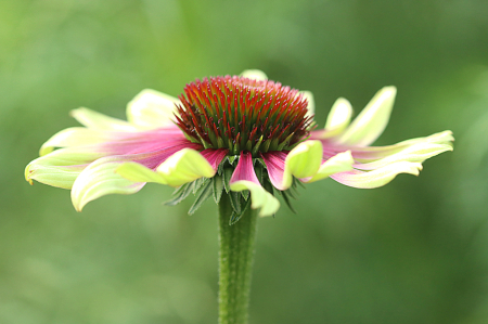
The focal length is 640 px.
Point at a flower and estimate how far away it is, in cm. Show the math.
Location: (227, 145)
Edge pixels: (28, 165), (451, 135)
Size in pixels = sqrt((451 - 28)**2 + (165 - 135)**2) = 424 px
True size ~ 9.3 cm
Distance = focal length * true size / size in pixels = 640 * 9.3 / 424 = 14.0 cm
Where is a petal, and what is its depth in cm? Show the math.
Location: (408, 155)
Edge pixels: (355, 167), (450, 145)
Size in pixels = sqrt((450 - 355)**2 + (167 - 145)**2) = 98 px
True size ~ 2.1 cm
Distance = focal length * true size / size in pixels = 640 * 2.1 / 98 = 13.7 cm
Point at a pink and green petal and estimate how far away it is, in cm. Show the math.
Location: (175, 168)
Edge pixels: (117, 172), (222, 158)
Size in pixels = sqrt((222 - 117)**2 + (172 - 158)**2) = 106 px
True size ~ 1.9 cm
Distance = focal length * true size / size in pixels = 640 * 1.9 / 106 = 11.5 cm
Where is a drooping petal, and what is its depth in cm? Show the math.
Location: (388, 148)
Edge pixels: (324, 154), (453, 139)
Size in pixels = sqrt((453 - 324)**2 + (154 - 139)**2) = 130 px
True size ~ 3.2 cm
Distance = focal length * true size / size in pixels = 640 * 3.2 / 130 = 15.8 cm
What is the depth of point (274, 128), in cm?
14.1
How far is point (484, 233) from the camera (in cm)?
20.4
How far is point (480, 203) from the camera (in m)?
0.20
